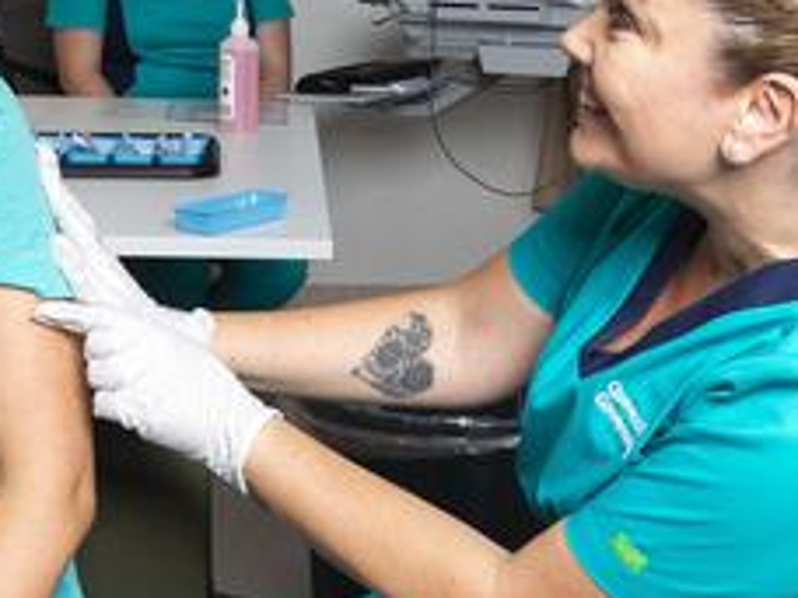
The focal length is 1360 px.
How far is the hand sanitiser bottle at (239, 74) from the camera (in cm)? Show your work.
Opposite edges: (239, 0), (239, 133)
Actual size ≈ 21.9 cm
Size in the image = 133 - 0 = 133 px
Depth = focal length · actual size / size in the image = 1360 · 21.9 / 133 = 223.9 cm
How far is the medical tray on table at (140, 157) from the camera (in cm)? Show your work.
Opposite edges: (38, 143), (220, 145)
Actual size ≈ 26.0 cm
Size in the image = √((220 - 38)² + (145 - 143)²) = 182 px
Depth = focal length · actual size / size in the image = 1360 · 26.0 / 182 = 194.3 cm
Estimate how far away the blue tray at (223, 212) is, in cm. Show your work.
Opposite edges: (172, 221), (288, 203)
Actual size ≈ 14.6 cm
Size in the image = √((288 - 172)² + (221 - 203)²) = 117 px
Depth = focal length · actual size / size in the image = 1360 · 14.6 / 117 = 169.7 cm
